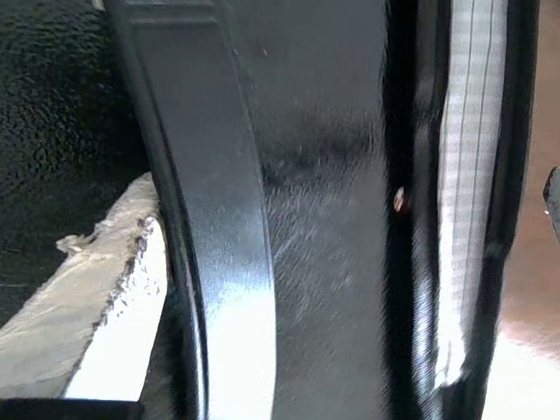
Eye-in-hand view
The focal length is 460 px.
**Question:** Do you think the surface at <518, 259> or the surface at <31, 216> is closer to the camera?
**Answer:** surface at <31, 216>

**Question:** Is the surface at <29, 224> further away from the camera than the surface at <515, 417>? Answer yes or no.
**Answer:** no

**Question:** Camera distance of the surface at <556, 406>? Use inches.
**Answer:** 19.7

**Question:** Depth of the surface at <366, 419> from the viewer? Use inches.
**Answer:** 14.7

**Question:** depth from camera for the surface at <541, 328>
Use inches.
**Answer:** 17.6

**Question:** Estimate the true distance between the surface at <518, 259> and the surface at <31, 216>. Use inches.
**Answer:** 15.0

